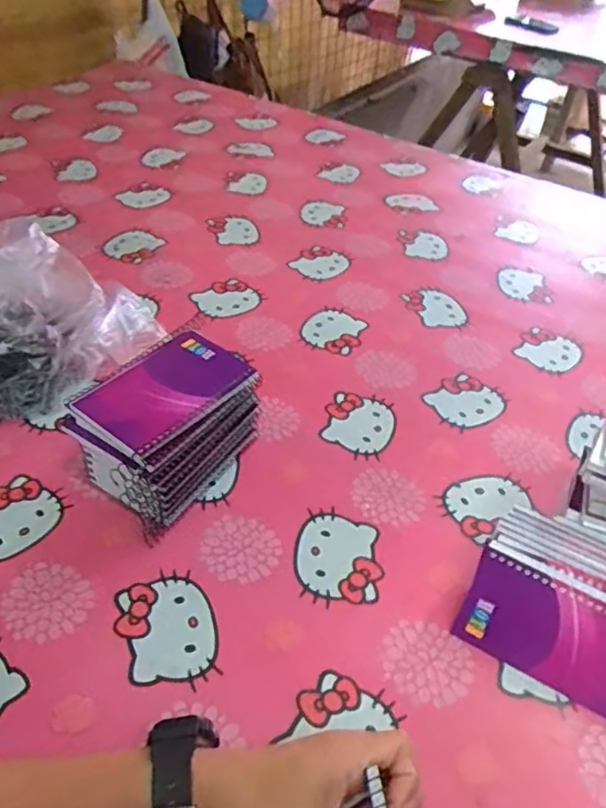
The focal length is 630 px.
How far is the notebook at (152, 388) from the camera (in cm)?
51.1
